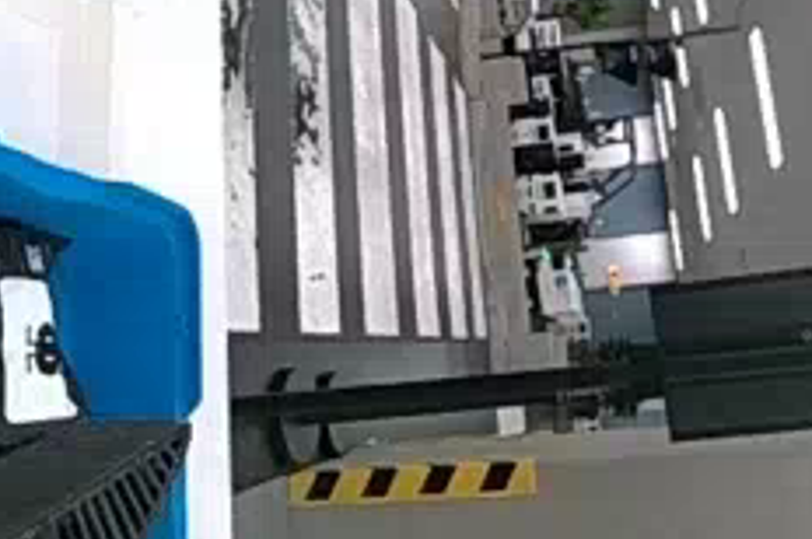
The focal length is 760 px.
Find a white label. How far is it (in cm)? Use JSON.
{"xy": [36, 393], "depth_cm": 35.2}
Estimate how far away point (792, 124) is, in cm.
602.1
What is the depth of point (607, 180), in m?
8.863
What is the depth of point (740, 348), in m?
1.573
